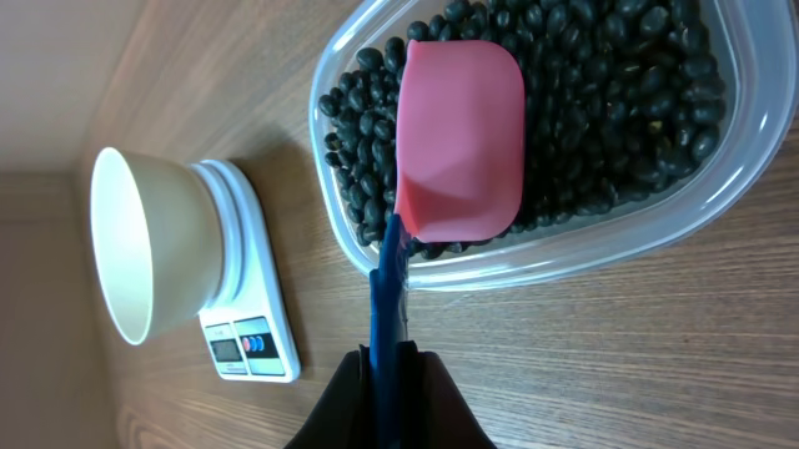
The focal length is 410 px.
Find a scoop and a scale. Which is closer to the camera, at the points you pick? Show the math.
Scoop: at (462, 92), depth: about 12.5 cm
Scale: at (242, 317), depth: about 37.1 cm
Comparison: 12.5 < 37.1
Answer: scoop
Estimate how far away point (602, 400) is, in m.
0.188
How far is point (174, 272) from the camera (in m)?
0.300
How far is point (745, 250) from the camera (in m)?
0.148
